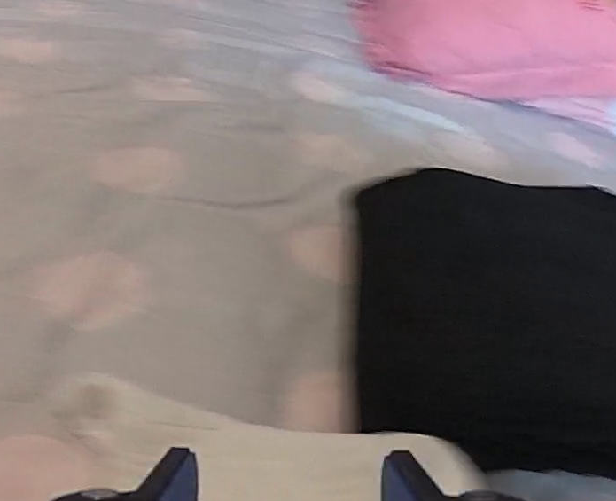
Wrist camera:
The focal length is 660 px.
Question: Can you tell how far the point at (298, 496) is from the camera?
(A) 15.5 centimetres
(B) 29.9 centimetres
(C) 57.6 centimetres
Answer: (B)

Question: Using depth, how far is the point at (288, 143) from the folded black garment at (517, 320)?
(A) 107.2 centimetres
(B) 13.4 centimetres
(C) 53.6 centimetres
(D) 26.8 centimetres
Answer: (D)

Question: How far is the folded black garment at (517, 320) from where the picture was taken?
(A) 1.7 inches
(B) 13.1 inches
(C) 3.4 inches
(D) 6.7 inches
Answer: (B)

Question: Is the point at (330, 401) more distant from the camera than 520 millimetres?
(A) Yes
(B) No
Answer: (B)

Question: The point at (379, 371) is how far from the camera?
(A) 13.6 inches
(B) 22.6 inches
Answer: (A)

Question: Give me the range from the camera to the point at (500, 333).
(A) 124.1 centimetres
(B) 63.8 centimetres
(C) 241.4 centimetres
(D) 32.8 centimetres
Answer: (D)

